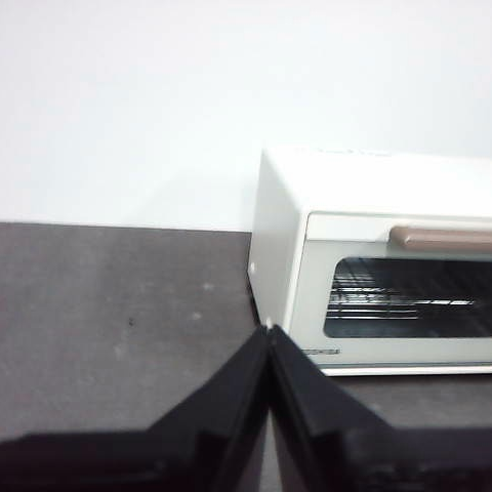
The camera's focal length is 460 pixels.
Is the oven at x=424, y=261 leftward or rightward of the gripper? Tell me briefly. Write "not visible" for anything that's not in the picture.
Right, as far as I can tell.

